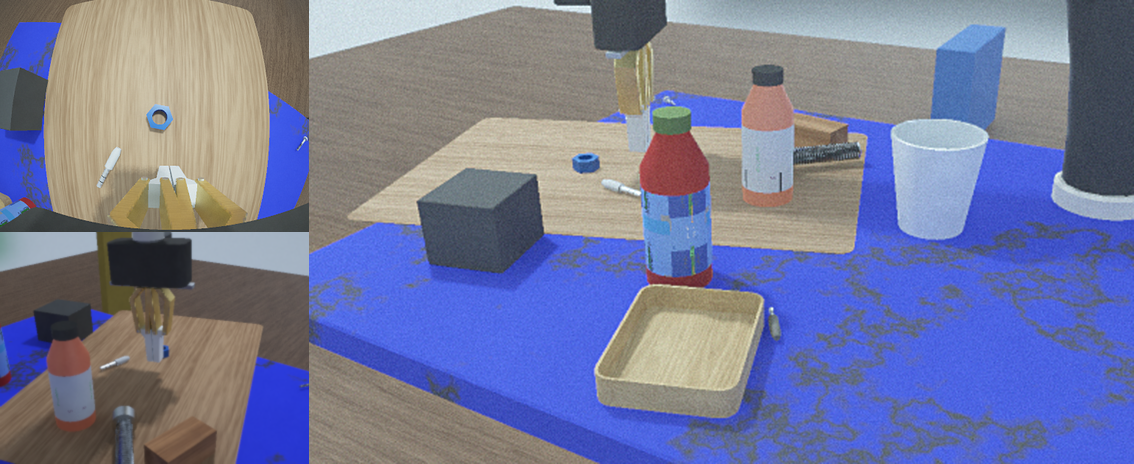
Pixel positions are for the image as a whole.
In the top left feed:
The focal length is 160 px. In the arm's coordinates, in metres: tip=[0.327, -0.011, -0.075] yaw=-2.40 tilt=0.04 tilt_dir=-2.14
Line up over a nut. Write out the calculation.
Nut: pixel (160, 108)
Spot straight below the gripper: (167, 169)
Error right in the image: about -0.011 m
Error up in the image: about 0.070 m
Image right, in the arm's axes = (cos(yaw), sin(yaw)) = (cos(-2.40), sin(-2.40)) = (-0.737, -0.675)
Image up, in the arm's axes = (-sin(yaw), cos(yaw)) = (0.675, -0.737)
Move = error right * image right + error up * image up = -0.011 * (-0.737, -0.675) + 0.070 * (0.675, -0.737) = (0.055, -0.044) m
New position = tip + move = (0.327, -0.011) + (0.055, -0.044) = (0.382, -0.055) m
Distance to move = sqrt(0.055^2 + (-0.044)^2) = 0.070 m
Lined up before the move (within 0.02 m)? 0.070 >= 0.02, so no
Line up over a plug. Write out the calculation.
Plug: pixel (109, 165)
Spot straight below the gripper: (167, 169)
Error right in the image: about -0.065 m
Error up in the image: about 0.004 m
Image right, in the arm's axes = (cos(yaw), sin(yaw)) = (cos(-2.40), sin(-2.40)) = (-0.737, -0.675)
Image up, in the arm's axes = (-sin(yaw), cos(yaw)) = (0.675, -0.737)
Move = error right * image right + error up * image up = -0.065 * (-0.737, -0.675) + 0.004 * (0.675, -0.737) = (0.051, 0.041) m
New position = tip + move = (0.327, -0.011) + (0.051, 0.041) = (0.378, 0.030) m
Distance to move = sqrt(0.051^2 + 0.041^2) = 0.065 m
Lined up before the move (within 0.02 m)? 0.065 >= 0.02, so no
